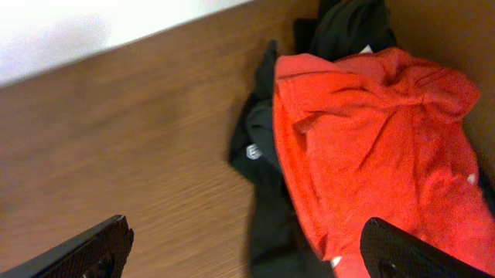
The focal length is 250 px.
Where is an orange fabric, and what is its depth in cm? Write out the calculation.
Position in the image: (377, 157)
Edge pixels: (283, 171), (475, 159)
Size in the image = √((475 - 283)² + (171 - 159)²) = 192 px
Physical size ≈ 20.9 cm
Distance from the camera = focal length · physical size / size in the image = 250 · 20.9 / 192 = 27.2 cm
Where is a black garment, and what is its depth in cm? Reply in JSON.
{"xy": [282, 257], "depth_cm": 25.7}
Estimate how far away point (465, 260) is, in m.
0.25
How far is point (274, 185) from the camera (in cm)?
27.1
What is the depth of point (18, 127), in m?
0.30
